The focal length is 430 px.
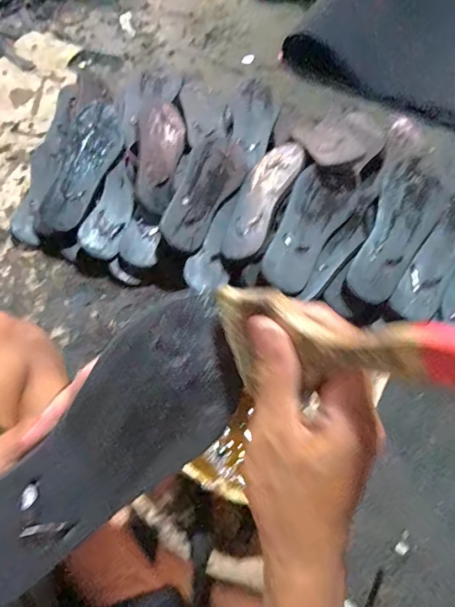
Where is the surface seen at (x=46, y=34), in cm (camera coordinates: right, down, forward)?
(-46.5, -69.1, 110.6)

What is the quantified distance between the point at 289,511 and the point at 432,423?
1.488 ft

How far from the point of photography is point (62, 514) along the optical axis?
0.919ft

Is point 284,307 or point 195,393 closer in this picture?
point 284,307

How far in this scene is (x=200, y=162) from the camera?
69.8 centimetres

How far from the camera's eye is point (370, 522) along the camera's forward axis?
0.54 m

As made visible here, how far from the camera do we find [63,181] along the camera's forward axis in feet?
2.34

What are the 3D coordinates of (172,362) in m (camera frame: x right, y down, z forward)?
(-0.038, 0.040, 0.293)

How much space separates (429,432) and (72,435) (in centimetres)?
50.1

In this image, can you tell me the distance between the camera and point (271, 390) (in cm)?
23.7

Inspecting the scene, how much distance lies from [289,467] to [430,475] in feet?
1.43

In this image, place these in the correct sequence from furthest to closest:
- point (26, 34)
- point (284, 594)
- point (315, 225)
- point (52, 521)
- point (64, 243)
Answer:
point (26, 34)
point (64, 243)
point (315, 225)
point (52, 521)
point (284, 594)

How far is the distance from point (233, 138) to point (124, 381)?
60.4 centimetres

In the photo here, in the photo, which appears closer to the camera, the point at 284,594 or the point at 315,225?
the point at 284,594

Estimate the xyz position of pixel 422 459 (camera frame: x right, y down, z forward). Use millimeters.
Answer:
(262, 209, 578)

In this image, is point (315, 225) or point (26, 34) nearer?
point (315, 225)

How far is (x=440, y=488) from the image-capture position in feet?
1.82

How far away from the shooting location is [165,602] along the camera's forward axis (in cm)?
41.4

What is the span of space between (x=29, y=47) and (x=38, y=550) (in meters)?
1.17

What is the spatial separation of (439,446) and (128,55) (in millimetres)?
1078

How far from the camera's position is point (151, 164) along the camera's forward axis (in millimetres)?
687

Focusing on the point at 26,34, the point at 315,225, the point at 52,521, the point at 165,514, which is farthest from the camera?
the point at 26,34

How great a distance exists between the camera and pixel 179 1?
46.71 inches
